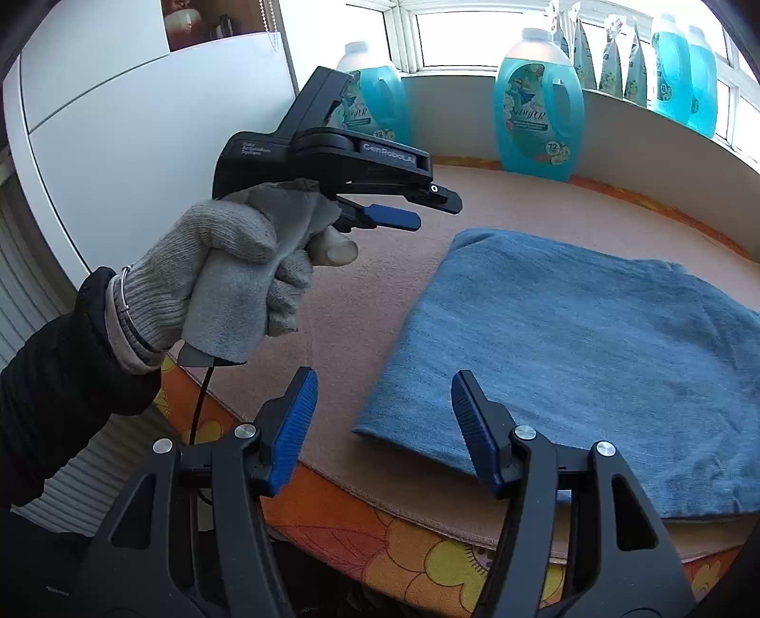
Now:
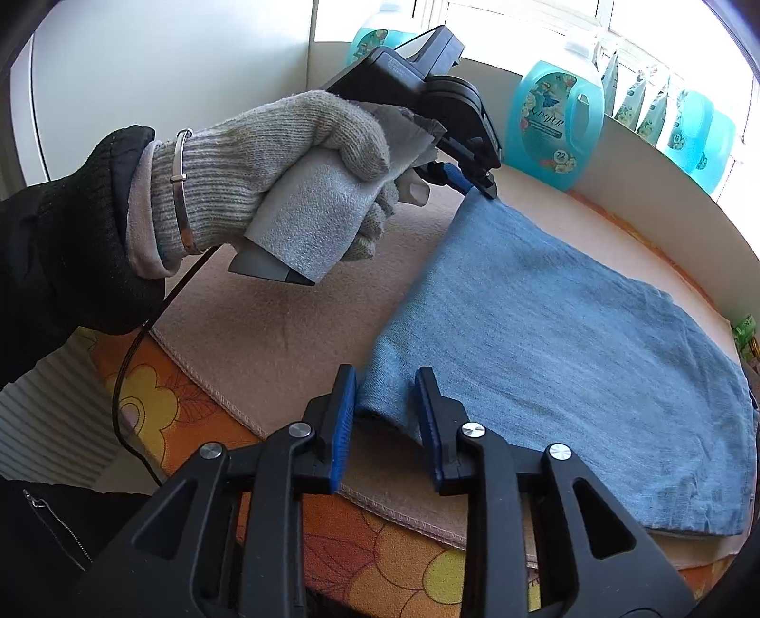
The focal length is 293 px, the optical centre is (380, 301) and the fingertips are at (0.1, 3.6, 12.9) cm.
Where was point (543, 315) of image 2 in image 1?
[532, 325]
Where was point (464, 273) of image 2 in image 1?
[446, 305]
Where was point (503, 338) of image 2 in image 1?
[491, 353]
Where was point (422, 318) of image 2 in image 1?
[408, 350]
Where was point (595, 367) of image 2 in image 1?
[591, 364]
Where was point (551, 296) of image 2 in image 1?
[542, 304]
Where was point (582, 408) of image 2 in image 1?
[573, 409]
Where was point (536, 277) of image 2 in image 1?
[526, 287]
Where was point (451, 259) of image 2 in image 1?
[433, 295]
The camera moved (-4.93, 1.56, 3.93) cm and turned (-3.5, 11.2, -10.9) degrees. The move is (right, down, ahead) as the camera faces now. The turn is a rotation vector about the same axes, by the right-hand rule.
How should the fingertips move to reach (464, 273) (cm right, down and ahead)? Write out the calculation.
Same point in image 1: (446, 305)
Lens distortion: small
With the camera's turn undone = (446, 305) rotated by (3.5, -11.2, 10.9) degrees = (388, 294)
Shift in x = 388 - 464 = -76 px
Pixels from centre = 388 - 380 = 8 px
Depth = (focal length * move right - pixels from centre * move ahead) / shift = (293 * (-4.93) - 8 * 3.93) / (-76) = (-1444.49 - 31.44) / (-76) = -1475.93 / (-76) = 19.4 cm
Right of the camera ~ 5.7 cm
Down from the camera ~ -1.9 cm
From the fingertips = (right, down, depth) - fingertips = (5.7, -1.9, 19.4) - (0.1, 3.6, 12.9) = (5.6, -5.5, 6.5) cm
If I closed now, would that point be between the fingertips? no
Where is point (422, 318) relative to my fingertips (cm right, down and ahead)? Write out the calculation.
Same point in image 1: (408, 350)
Lens distortion: small
With the camera's turn undone = (408, 350) rotated by (3.5, -11.2, 10.9) degrees = (343, 331)
Shift in x = 343 - 422 = -79 px
Pixels from centre = 343 - 380 = -37 px
Depth = (focal length * move right - pixels from centre * move ahead) / shift = (293 * (-4.93) - (-37) * 3.93) / (-79) = (-1444.49 - (-145.41)) / (-79) = -1299.08 / (-79) = 16.4 cm
Right of the camera = (x - centre x) * depth / focal length = (422 - 380) * 16.4 / 293 = 2.4 cm
Down from the camera = (y - centre y) * depth / focal length = (318 - 301) * 16.4 / 293 = 1.0 cm
From the fingertips = (right, down, depth) - fingertips = (2.4, 1.0, 16.4) - (0.1, 3.6, 12.9) = (2.3, -2.6, 3.5) cm
If I closed now, would that point be between the fingertips? no
